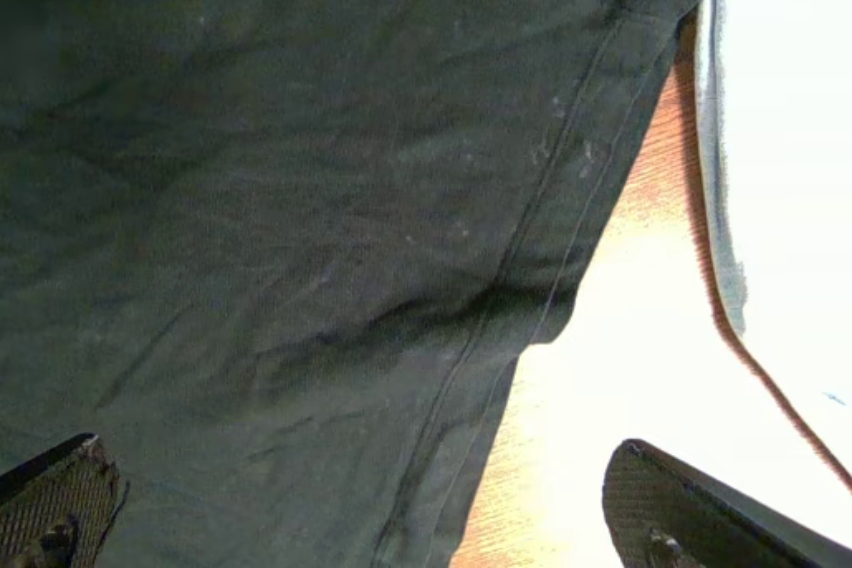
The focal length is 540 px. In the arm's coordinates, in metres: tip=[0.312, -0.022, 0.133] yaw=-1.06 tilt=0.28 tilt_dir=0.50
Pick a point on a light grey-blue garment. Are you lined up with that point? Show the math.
Light grey-blue garment: at (794, 60)
Going straight down, the gripper lands at: (358, 300)
Offset right in the image ≈ 0.171 m
Offset up in the image ≈ 0.099 m
Image right, in the arm's axes = (cos(yaw), sin(yaw)) = (cos(-1.06), sin(-1.06)) = (0.489, -0.872)
Image up, in the arm's axes = (-sin(yaw), cos(yaw)) = (0.872, 0.489)
Move = offset right × image right + offset up × image up = 0.171 × (0.489, -0.872) + 0.099 × (0.872, 0.489) = (0.170, -0.101) m
Target = tip + move = (0.312, -0.022) + (0.170, -0.101) = (0.482, -0.123) m
Length of the move = √(0.170² + (-0.101)²) = 0.198 m
Lined up (within 0.02 m)? 0.198 ≥ 0.02, so no
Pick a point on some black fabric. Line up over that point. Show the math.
Black fabric: at (224, 192)
Going straight down, the gripper lands at: (358, 300)
Offset right in the image ≈ -0.058 m
Offset up in the image ≈ 0.046 m
Image right, in the arm's axes = (cos(yaw), sin(yaw)) = (cos(-1.06), sin(-1.06)) = (0.489, -0.872)
Image up, in the arm's axes = (-sin(yaw), cos(yaw)) = (0.872, 0.489)
Move = offset right × image right + offset up × image up = -0.058 × (0.489, -0.872) + 0.046 × (0.872, 0.489) = (0.012, 0.073) m
Target = tip + move = (0.312, -0.022) + (0.012, 0.073) = (0.324, 0.051) m
Length of the move = √(0.012² + 0.073²) = 0.074 m
Lined up to begin with (within 0.02 m)? 0.074 ≥ 0.02, so no
